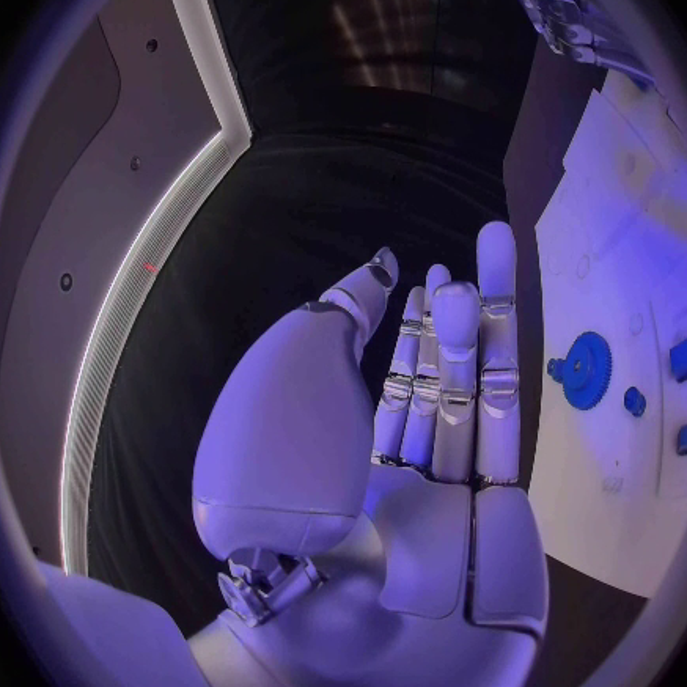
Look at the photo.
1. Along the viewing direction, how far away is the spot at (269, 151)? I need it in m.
1.016 metres.
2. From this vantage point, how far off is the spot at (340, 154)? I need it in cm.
88.3 centimetres.
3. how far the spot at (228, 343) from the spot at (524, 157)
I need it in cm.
101.4 centimetres.
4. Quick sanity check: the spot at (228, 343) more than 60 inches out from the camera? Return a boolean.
False
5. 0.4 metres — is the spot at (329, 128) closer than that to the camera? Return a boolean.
False
